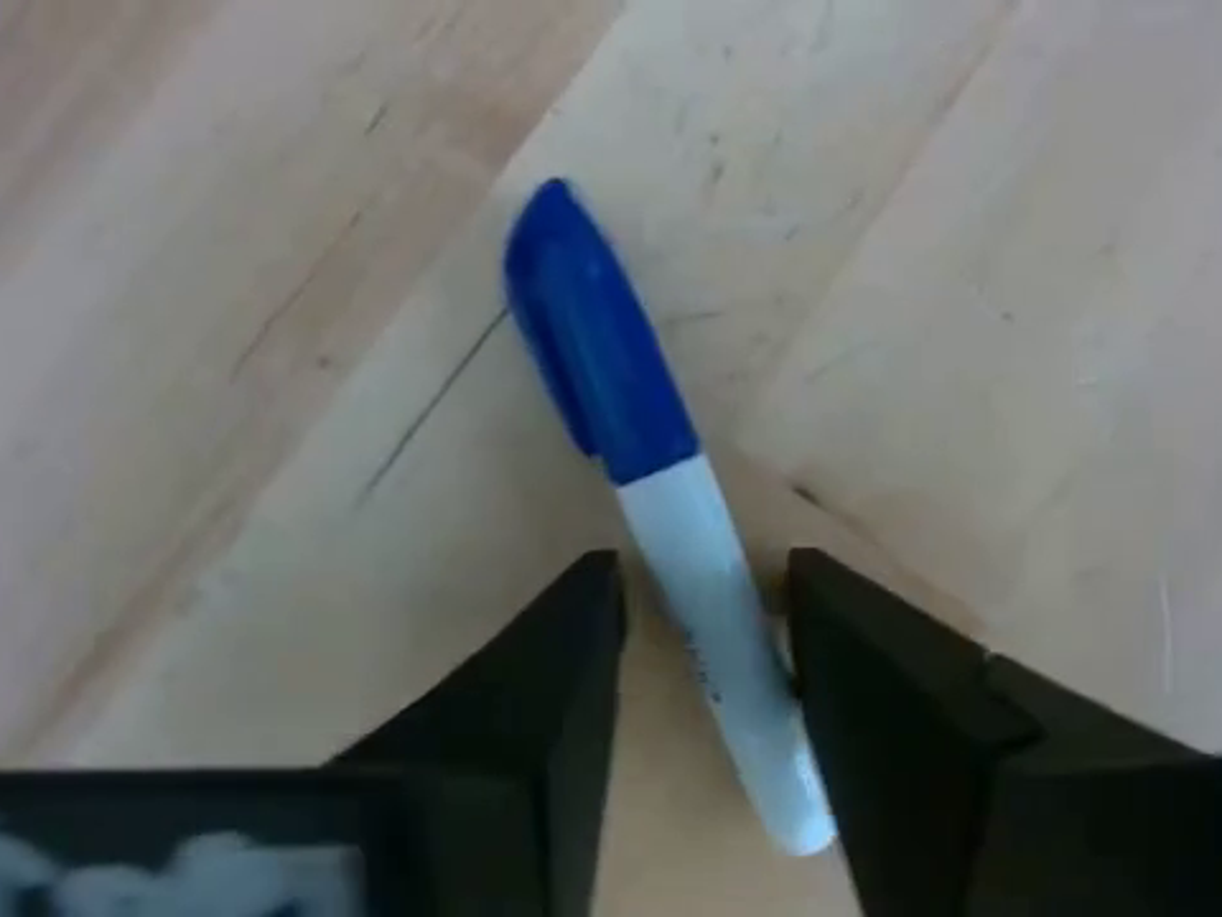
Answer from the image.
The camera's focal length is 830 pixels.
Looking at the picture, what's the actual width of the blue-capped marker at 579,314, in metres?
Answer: 0.011 metres
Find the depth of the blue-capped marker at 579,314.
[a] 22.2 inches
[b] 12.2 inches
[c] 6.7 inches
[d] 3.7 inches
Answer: [d] 3.7 inches
